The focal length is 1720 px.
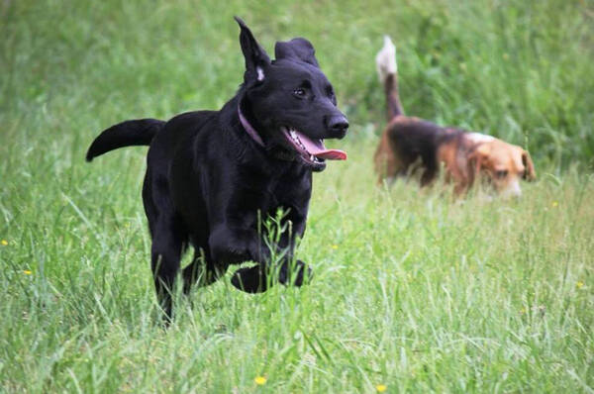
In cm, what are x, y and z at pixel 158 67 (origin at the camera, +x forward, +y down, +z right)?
(2131, -160, -171)

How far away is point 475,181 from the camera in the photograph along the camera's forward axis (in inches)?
504

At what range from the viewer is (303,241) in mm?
9828

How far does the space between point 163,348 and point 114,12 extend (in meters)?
17.4

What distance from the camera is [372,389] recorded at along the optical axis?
5816mm

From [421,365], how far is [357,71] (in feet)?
49.3

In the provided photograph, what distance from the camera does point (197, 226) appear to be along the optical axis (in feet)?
26.7

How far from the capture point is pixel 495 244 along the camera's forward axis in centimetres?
995

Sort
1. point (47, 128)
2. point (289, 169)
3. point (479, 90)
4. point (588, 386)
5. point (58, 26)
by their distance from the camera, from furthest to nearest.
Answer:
point (58, 26)
point (479, 90)
point (47, 128)
point (289, 169)
point (588, 386)

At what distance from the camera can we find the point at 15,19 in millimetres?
22109

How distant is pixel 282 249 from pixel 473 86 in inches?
437

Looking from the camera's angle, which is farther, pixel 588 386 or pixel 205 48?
pixel 205 48

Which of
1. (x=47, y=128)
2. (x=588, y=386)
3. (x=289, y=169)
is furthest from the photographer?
(x=47, y=128)

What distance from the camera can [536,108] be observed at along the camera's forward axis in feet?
54.3

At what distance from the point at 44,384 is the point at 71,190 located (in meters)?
5.52

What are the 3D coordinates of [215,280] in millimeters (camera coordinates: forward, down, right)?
(8336, 405, -396)

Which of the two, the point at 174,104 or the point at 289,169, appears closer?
the point at 289,169

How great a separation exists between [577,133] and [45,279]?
9584mm

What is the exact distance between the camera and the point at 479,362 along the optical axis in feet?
21.3

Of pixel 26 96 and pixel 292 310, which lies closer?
pixel 292 310

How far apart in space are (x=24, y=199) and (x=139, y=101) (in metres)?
8.96

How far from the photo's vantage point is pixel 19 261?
8.29 m

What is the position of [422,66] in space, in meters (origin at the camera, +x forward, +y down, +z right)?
(19.73, -1.49, 1.44)
